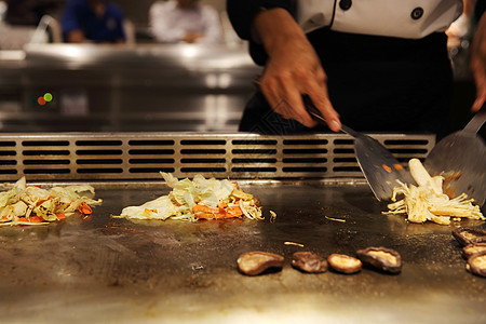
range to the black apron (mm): 1232
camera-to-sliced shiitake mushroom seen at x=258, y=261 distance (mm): 766
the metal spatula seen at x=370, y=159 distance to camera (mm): 1011
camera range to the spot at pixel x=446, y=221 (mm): 924
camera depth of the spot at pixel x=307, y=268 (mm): 770
